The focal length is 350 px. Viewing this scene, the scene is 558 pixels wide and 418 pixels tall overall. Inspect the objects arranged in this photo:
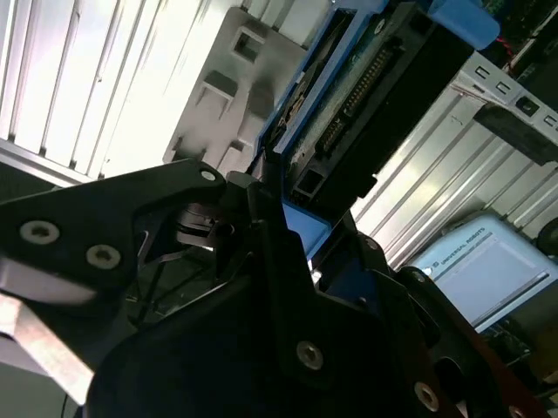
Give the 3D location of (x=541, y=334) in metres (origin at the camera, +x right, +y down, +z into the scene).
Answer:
(1.429, 0.696, 1.846)

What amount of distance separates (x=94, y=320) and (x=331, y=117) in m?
0.10

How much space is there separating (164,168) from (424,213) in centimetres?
49.6

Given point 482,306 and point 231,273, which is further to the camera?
point 482,306

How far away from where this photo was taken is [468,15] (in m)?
0.10

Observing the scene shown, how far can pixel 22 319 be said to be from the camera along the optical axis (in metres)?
0.07

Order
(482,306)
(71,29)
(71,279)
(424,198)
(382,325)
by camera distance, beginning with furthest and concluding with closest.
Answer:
(482,306) > (424,198) > (71,29) > (382,325) > (71,279)

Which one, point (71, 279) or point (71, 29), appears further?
point (71, 29)

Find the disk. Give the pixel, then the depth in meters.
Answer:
(367, 97), 0.117 meters

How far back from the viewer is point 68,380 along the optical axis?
0.211 feet

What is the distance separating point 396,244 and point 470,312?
195mm

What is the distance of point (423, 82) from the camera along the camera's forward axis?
4.29 inches

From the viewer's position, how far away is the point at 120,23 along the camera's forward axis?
15.17 inches

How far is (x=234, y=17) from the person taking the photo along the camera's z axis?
1.243 feet

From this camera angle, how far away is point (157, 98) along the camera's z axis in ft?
1.42

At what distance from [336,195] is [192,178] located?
0.05 m

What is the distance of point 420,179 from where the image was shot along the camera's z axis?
496mm

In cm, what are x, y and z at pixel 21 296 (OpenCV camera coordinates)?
(-4.9, 1.7, 6.5)
